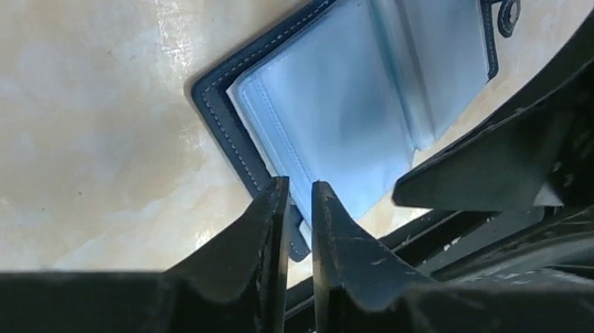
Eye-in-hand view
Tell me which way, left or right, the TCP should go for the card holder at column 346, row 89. Right
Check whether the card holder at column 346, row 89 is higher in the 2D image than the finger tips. Yes
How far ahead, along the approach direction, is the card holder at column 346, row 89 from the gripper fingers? 0.054 m
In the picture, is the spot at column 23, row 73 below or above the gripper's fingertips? Above
